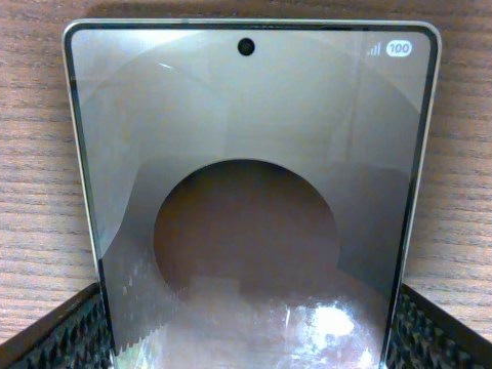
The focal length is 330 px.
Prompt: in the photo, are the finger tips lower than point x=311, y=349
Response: No.

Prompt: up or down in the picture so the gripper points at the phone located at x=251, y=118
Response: Up.

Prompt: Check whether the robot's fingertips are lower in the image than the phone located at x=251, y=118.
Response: Yes.

